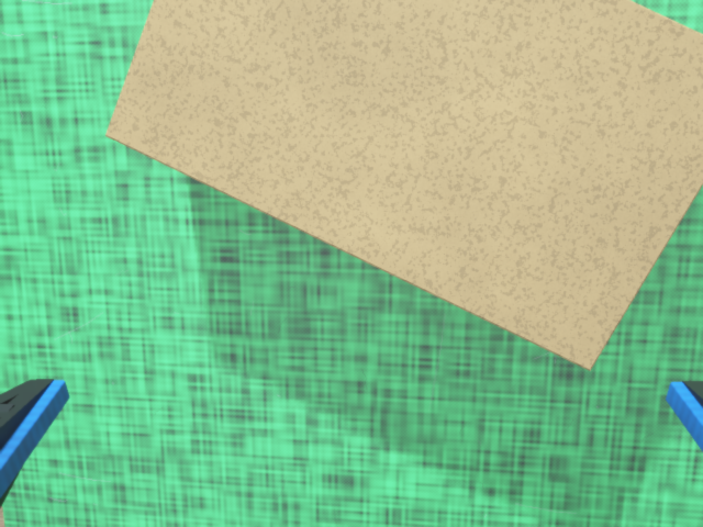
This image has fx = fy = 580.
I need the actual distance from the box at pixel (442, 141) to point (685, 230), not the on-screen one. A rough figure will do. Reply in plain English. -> The distance is about 152 millimetres.
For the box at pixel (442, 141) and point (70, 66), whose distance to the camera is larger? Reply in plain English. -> I think point (70, 66).
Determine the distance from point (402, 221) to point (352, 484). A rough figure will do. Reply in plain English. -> approx 181 millimetres
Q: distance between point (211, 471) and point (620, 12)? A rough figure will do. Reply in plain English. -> The distance is about 310 millimetres.
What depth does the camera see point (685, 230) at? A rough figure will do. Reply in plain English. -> It's roughly 287 millimetres from the lens.
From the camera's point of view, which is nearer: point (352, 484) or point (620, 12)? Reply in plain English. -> Point (620, 12) is closer to the camera.
